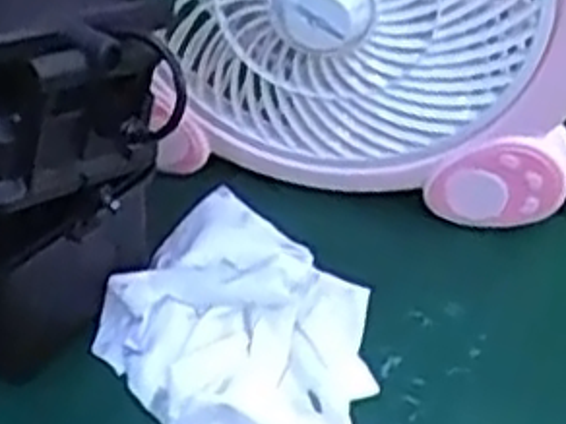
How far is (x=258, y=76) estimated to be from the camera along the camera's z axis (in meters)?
0.522

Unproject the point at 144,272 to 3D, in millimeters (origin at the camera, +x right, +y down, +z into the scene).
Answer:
(-62, 27, 506)

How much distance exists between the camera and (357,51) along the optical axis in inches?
19.58

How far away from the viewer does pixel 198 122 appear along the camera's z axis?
21.84 inches

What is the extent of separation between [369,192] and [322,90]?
66 mm

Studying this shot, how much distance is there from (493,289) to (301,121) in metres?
0.118

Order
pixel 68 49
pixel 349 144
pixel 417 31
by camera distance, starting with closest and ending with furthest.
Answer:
pixel 68 49 → pixel 417 31 → pixel 349 144

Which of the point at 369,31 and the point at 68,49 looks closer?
the point at 68,49

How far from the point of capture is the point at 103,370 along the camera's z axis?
1.620 ft

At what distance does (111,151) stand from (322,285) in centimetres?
13.0

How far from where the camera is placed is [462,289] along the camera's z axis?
0.529 metres

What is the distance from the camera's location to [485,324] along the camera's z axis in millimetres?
518

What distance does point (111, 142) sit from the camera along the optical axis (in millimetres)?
439

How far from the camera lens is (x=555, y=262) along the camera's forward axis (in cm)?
54.7

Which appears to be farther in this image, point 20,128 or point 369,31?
point 369,31

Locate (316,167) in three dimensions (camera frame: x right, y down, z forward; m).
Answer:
(0.016, -0.022, 0.554)

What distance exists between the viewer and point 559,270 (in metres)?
0.546

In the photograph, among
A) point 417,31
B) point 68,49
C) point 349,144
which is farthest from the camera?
point 349,144

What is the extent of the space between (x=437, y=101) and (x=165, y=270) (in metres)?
0.142

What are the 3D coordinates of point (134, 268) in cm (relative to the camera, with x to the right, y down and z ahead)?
(-6.7, 2.6, 51.3)

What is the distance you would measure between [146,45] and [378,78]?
0.130 meters

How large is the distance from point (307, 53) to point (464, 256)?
0.413 feet
